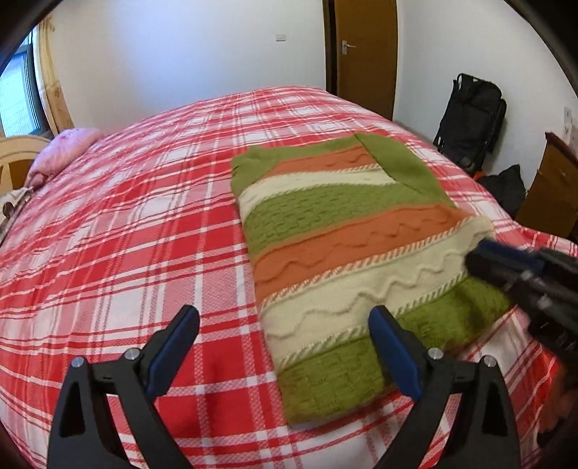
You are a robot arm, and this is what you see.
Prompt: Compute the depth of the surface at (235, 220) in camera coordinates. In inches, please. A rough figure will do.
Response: 10 inches.

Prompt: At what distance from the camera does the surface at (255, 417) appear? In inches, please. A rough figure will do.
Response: 4 inches.

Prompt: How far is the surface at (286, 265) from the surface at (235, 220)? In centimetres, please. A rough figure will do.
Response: 12 centimetres.

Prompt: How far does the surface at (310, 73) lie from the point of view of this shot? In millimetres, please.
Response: 1725 millimetres.

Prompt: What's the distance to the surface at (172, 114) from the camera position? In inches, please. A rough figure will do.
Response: 34 inches.

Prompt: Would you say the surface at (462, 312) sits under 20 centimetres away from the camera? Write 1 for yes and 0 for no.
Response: 1

